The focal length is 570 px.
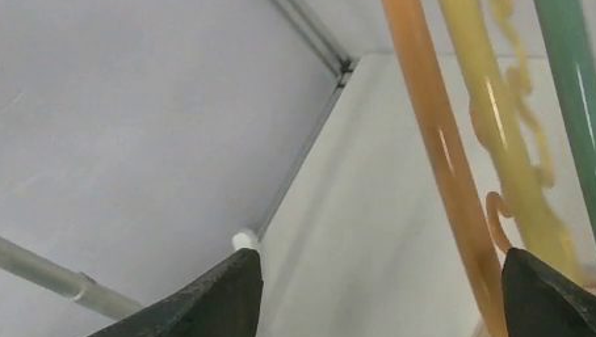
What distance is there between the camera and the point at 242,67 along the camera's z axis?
84.7 cm

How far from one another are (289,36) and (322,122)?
5.62 inches

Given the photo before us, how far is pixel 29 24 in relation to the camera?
66.2 centimetres

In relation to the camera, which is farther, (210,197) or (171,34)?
(210,197)

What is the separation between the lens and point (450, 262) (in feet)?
2.00

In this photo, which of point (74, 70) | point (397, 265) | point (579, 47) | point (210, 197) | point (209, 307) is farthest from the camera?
point (210, 197)

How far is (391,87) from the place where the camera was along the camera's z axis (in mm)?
821

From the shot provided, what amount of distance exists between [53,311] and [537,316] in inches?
28.13

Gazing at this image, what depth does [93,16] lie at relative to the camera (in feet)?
2.31

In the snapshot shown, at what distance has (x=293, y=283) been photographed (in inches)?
28.79

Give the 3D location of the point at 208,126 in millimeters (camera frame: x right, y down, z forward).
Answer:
(-121, -58, 824)

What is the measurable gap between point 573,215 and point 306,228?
1.154ft

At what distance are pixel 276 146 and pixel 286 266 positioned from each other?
22.5 centimetres

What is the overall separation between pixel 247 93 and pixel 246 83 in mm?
15

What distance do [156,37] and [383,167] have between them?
33.2 cm

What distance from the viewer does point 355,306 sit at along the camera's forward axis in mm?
655

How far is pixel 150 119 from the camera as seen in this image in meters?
0.77

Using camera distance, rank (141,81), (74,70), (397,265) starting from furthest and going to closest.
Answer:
(141,81) → (74,70) → (397,265)

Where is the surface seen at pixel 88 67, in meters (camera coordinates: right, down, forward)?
(-0.238, -0.116, 0.708)

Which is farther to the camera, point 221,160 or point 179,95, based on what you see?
point 221,160

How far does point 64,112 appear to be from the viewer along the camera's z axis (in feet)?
2.29

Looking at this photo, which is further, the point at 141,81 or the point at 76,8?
the point at 141,81

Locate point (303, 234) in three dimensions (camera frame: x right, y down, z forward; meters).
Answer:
(0.010, 0.089, 0.769)
